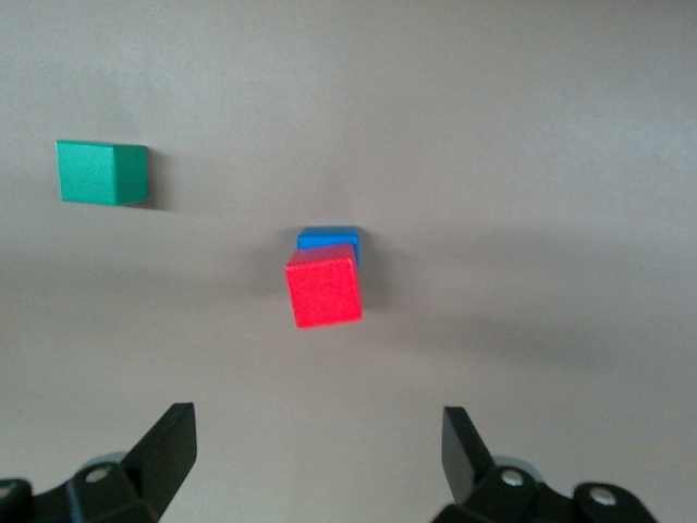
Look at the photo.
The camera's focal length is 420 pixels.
Query: Is the fingertip distance to the red block near (320, 272) shorter than 400 millimetres? Reply YES or NO.
Result: YES
Query: Looking at this frame, should the TCP go left to align with the green block near (98, 173)? Reply YES or NO.
Result: YES
Query: Lateral offset, tool tip to the blue block near (316, 236)? Reply in plain English.
Result: The lateral shift required before the jaws line up with the blue block near (316, 236) is 16 millimetres left.
